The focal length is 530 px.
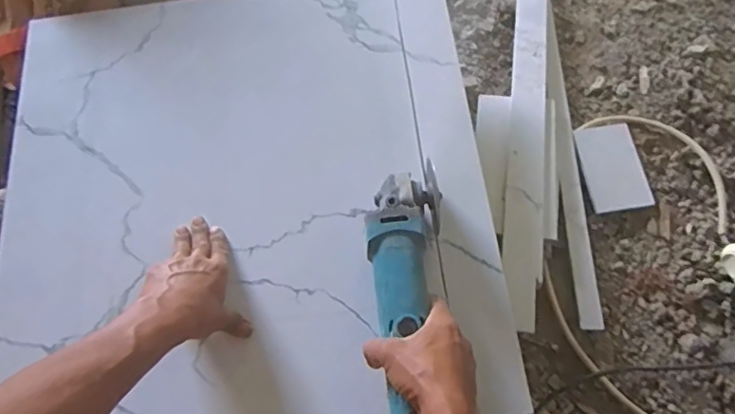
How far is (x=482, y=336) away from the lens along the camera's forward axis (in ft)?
1.921

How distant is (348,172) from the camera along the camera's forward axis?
0.653 m

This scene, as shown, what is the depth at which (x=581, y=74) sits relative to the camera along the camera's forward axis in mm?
848

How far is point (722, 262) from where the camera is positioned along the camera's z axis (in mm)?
710

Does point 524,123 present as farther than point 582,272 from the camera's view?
Yes

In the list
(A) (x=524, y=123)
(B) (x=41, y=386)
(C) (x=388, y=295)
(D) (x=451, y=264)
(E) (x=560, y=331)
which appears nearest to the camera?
(B) (x=41, y=386)

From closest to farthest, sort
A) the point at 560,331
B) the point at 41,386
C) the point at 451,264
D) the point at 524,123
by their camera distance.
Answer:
the point at 41,386, the point at 451,264, the point at 560,331, the point at 524,123

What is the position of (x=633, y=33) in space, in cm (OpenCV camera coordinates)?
(42.4, -27.7, 85.8)

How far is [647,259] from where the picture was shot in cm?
73.7

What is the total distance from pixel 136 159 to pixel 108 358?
0.350 m

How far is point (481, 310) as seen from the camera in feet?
1.952

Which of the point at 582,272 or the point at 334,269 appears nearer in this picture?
the point at 334,269

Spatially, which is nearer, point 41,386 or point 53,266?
point 41,386

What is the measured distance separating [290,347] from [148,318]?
18.1 centimetres

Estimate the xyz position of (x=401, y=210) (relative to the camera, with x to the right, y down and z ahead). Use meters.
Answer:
(0.036, 0.003, 0.564)

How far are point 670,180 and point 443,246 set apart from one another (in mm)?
388

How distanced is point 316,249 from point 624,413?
0.435 meters

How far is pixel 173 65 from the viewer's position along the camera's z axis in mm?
727

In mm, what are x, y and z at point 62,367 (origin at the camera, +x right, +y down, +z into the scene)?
(-217, 114, 375)

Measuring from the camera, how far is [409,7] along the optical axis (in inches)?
28.76

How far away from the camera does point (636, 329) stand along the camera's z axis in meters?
0.707

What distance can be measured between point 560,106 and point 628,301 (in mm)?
291

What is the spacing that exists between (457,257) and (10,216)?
0.570 metres
